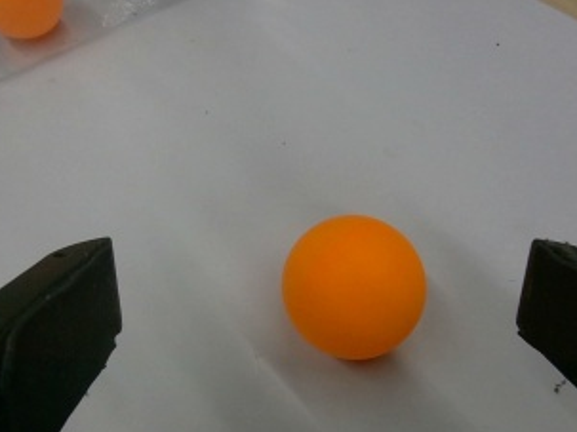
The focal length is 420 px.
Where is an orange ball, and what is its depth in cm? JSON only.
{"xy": [355, 278], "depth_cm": 10.1}
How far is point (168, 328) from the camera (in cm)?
13.1
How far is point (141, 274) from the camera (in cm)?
14.0
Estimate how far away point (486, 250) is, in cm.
14.8
